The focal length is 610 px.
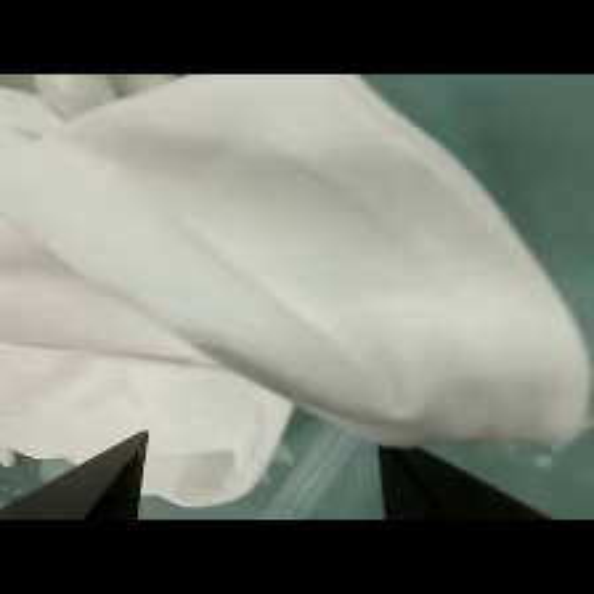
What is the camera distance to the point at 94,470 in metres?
0.159

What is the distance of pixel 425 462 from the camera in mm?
167

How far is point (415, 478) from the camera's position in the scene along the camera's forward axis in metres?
0.164

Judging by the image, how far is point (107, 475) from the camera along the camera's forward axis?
6.21 inches
